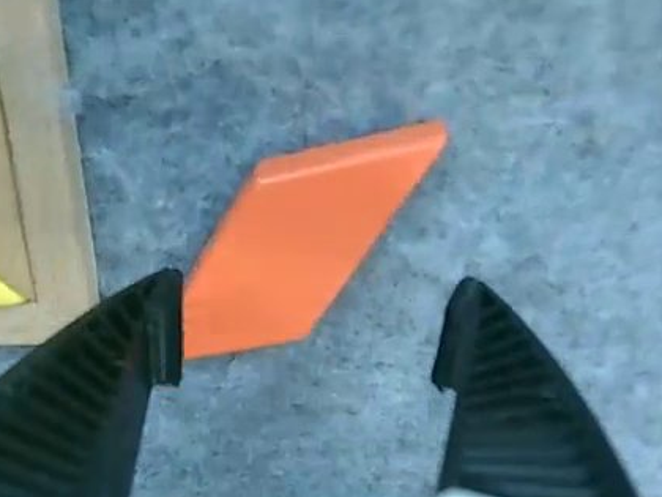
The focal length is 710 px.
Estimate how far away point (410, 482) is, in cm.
16.0
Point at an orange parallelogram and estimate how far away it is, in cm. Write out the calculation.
Position in the image: (312, 209)
Opposite edges: (206, 355), (365, 136)
Span in the image = √((365 - 206)² + (355 - 136)²) = 271 px
Actual span ≈ 5.3 cm
Distance = focal length × actual span / span in the image = 710 × 5.3 / 271 = 13.9 cm
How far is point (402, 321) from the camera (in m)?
0.144
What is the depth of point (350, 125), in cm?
12.9
